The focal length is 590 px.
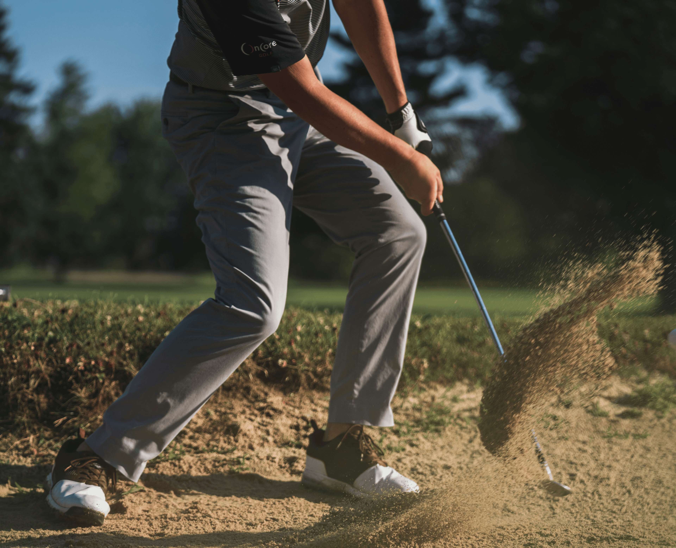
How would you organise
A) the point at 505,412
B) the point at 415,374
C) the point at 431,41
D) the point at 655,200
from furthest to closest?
the point at 431,41
the point at 655,200
the point at 415,374
the point at 505,412

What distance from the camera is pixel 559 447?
2707 mm

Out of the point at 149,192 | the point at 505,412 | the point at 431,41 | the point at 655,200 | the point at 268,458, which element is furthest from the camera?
the point at 149,192

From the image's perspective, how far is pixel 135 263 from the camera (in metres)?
39.1

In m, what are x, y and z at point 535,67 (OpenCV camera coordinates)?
(5.21, -5.45, 15.41)

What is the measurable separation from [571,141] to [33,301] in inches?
595

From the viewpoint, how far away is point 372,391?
2143 mm

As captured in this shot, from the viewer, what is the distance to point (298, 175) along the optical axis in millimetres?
2211

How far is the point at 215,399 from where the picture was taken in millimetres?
2949

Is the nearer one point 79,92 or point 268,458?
point 268,458

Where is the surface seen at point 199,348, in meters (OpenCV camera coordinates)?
(-0.42, 0.23, 1.78)

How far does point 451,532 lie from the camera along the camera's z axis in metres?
1.78

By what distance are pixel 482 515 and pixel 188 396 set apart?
102 cm

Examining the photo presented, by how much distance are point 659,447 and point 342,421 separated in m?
1.61

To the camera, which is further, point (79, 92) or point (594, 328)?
point (79, 92)

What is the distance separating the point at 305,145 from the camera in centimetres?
221

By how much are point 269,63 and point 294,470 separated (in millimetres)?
1628

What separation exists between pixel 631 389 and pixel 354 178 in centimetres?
241

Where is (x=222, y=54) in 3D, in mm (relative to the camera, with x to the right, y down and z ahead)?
(-374, -709, 1891)

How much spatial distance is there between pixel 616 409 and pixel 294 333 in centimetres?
183

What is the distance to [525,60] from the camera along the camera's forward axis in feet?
51.9

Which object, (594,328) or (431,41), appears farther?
(431,41)

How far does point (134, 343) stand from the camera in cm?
304
